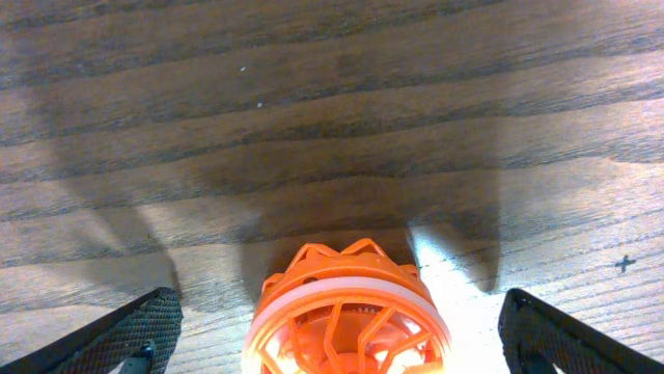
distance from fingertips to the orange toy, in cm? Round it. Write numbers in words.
Two centimetres.
